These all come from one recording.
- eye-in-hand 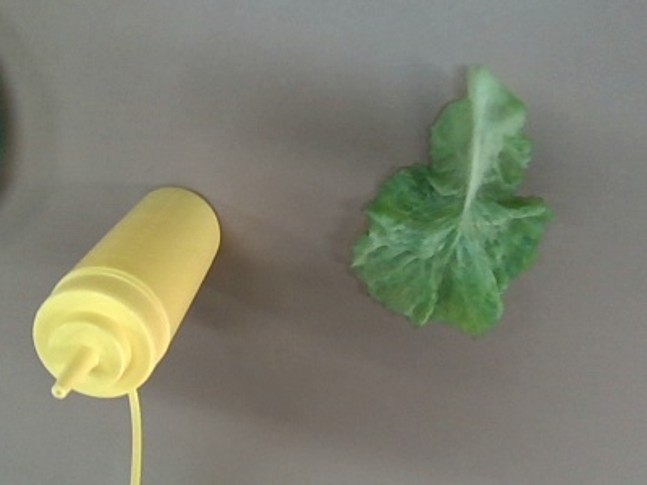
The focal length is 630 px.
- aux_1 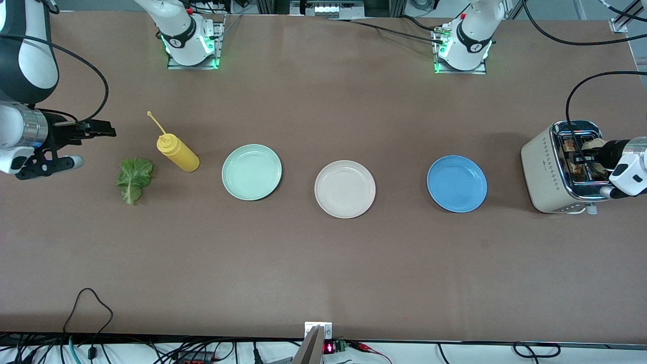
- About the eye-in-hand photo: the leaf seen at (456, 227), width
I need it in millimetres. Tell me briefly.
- Best guess: 104 millimetres.
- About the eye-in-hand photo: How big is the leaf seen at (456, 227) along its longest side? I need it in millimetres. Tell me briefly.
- around 150 millimetres
